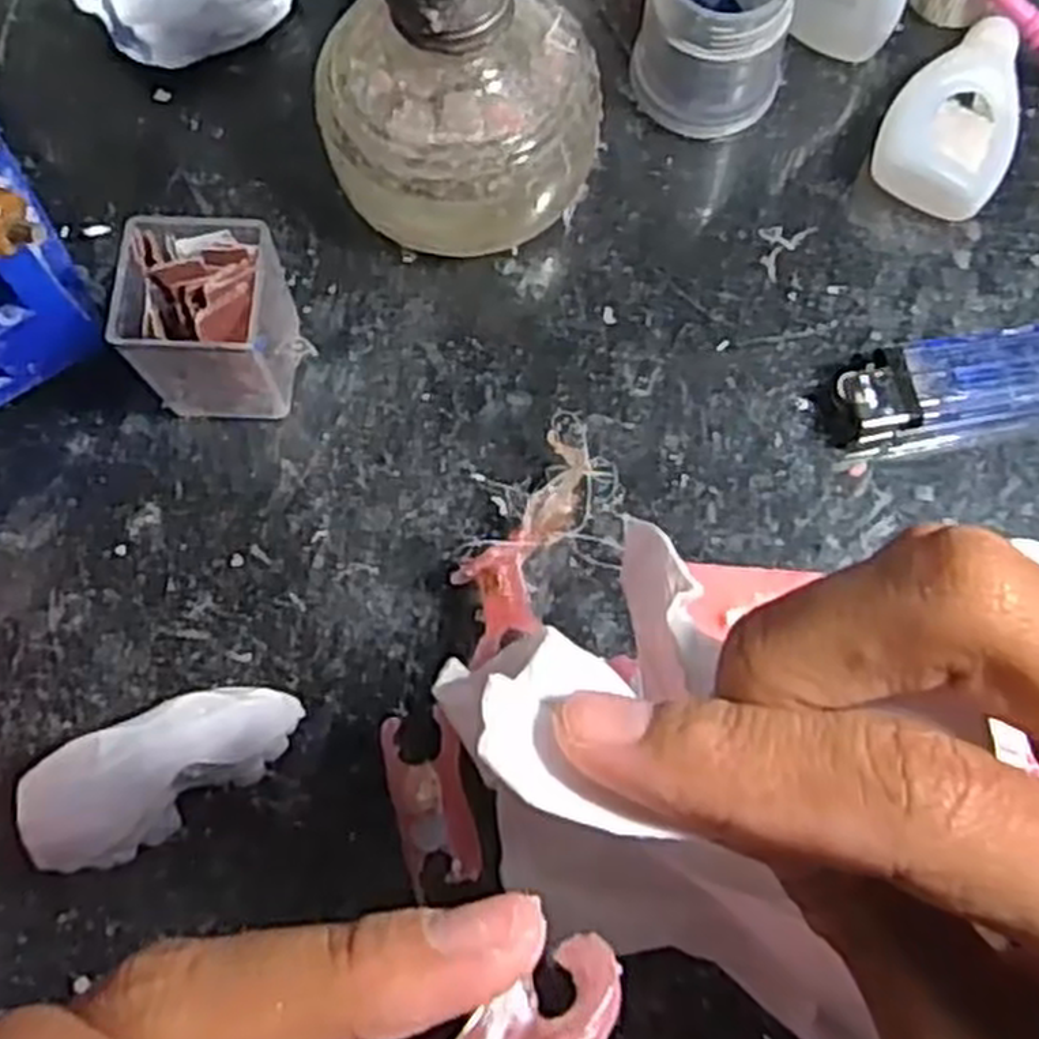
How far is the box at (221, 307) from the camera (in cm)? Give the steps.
Endpoints: (107, 339), (307, 341)
Actual span: about 5.1 cm
Apparent span = sqrt((307 - 107)^2 + (341 - 339)^2) = 200 px
Focal length: about 1060 px
Distance from the camera = focal length * actual span / apparent span = 1060 * 5.1 / 200 = 27.0 cm
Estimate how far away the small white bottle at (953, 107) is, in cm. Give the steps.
Endpoints: (1009, 23), (908, 208)
Actual span: about 6.2 cm
Apparent span = sqrt((1009 - 908)^2 + (208 - 23)^2) = 211 px
Distance from the camera = focal length * actual span / apparent span = 1060 * 6.2 / 211 = 31.1 cm
